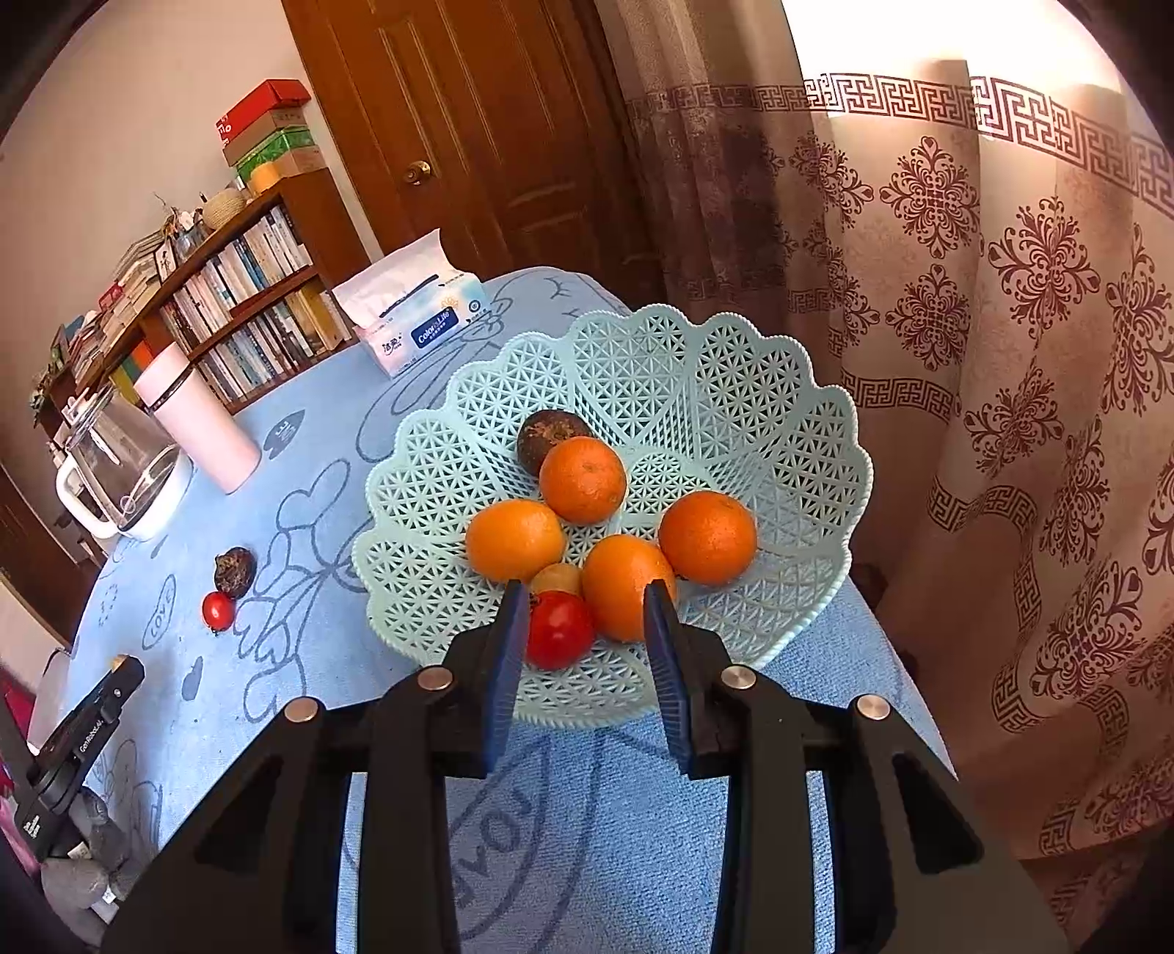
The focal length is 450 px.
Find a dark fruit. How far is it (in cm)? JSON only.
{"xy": [544, 428], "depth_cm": 23.1}
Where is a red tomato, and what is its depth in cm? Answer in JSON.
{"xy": [560, 641], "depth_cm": 14.4}
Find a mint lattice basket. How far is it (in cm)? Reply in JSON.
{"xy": [719, 405], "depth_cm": 22.3}
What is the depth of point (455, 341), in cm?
40.6
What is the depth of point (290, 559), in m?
0.262
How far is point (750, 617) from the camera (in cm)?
14.2
